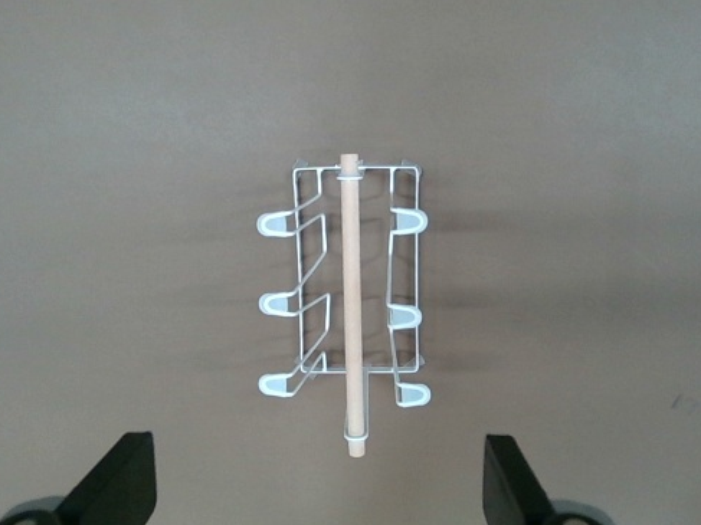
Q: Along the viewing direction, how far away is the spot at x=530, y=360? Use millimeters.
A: 627 millimeters from the camera.
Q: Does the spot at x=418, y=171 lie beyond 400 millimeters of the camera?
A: yep
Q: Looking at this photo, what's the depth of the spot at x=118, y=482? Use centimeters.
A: 12.8 centimeters.
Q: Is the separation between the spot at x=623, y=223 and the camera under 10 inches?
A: nope
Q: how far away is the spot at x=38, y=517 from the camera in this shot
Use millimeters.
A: I'd estimate 108 millimeters.
